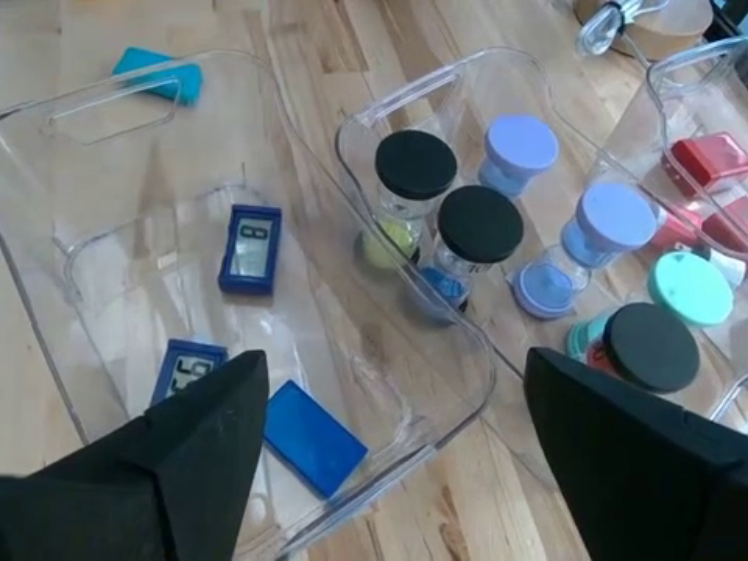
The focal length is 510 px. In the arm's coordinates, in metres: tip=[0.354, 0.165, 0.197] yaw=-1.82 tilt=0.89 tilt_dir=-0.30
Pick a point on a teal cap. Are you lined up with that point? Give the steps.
Teal cap: at (689, 289)
Going straight down, the gripper lands at: (354, 494)
Offset right in the image: about 0.173 m
Offset up in the image: about 0.091 m
Image right, in the arm's axes = (cos(yaw), sin(yaw)) = (cos(-1.82), sin(-1.82)) = (-0.247, -0.969)
Image up, in the arm's axes = (-sin(yaw), cos(yaw)) = (0.969, -0.247)
Move = offset right * image right + offset up * image up = 0.173 * (-0.247, -0.969) + 0.091 * (0.969, -0.247) = (0.045, -0.190) m
Target = tip + move = (0.354, 0.165) + (0.045, -0.190) = (0.399, -0.025) m
Length of the move = sqrt(0.045^2 + (-0.190)^2) = 0.195 m
Lined up (within 0.02 m)? 0.195 >= 0.02, so no
